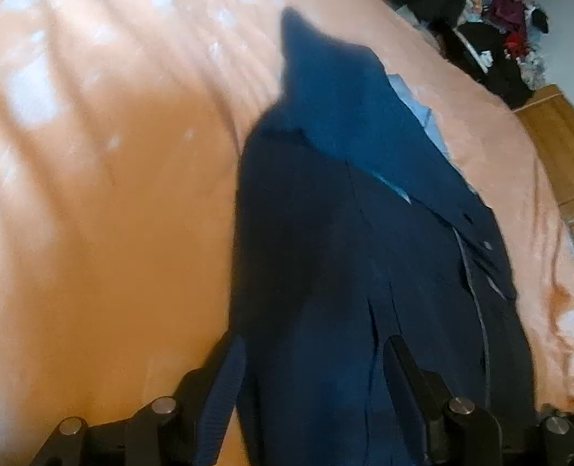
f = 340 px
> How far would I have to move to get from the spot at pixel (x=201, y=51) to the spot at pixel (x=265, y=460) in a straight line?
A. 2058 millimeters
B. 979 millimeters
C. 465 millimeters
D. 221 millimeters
D.
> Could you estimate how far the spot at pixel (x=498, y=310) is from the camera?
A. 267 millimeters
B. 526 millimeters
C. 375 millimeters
C.
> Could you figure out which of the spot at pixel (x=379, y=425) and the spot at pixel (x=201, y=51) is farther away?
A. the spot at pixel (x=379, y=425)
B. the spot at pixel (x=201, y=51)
B.
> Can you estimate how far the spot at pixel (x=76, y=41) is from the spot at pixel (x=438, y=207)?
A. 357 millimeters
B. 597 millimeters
A.
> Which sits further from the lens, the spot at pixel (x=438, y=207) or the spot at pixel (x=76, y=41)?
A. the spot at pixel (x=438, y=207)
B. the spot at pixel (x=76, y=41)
A.
